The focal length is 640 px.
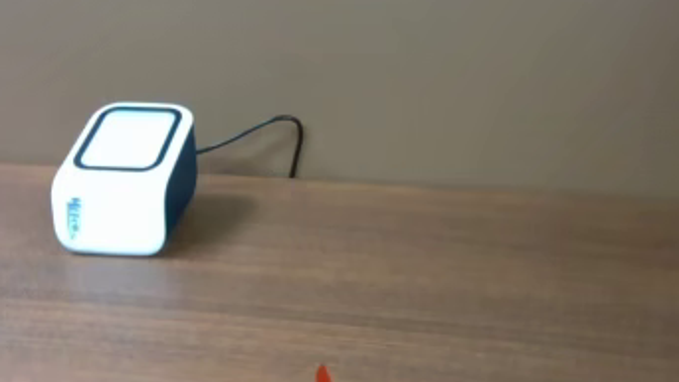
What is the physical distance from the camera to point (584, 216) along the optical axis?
0.552m

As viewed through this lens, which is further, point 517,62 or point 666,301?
point 517,62

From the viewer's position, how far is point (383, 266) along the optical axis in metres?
0.487

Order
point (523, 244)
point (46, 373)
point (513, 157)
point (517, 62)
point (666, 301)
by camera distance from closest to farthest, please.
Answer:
point (46, 373) < point (666, 301) < point (523, 244) < point (517, 62) < point (513, 157)

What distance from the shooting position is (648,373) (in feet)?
1.219

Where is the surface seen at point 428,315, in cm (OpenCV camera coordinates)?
(6.1, 8.4, 42.8)

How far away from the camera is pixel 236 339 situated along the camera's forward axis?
412 millimetres

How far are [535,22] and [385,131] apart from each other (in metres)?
0.169

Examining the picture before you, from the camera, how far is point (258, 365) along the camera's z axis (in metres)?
0.389

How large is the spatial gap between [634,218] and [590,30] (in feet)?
0.557

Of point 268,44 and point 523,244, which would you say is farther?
point 268,44

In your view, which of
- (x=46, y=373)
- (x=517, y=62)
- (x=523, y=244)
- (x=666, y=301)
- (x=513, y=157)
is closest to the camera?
(x=46, y=373)

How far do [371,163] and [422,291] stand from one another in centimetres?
20.7

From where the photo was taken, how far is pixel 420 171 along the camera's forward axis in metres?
0.631

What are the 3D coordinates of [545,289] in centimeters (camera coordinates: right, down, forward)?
(14.8, 7.1, 45.2)

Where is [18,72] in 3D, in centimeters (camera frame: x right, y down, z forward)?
(-31.2, -11.6, 64.8)

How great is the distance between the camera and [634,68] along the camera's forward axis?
559 millimetres

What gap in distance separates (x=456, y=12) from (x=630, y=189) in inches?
9.53

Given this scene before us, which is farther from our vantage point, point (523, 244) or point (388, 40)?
point (388, 40)

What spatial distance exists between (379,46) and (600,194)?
0.259 m

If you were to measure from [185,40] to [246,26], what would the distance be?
6.1cm

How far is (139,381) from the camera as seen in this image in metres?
0.378

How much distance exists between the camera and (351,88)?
60.5 cm
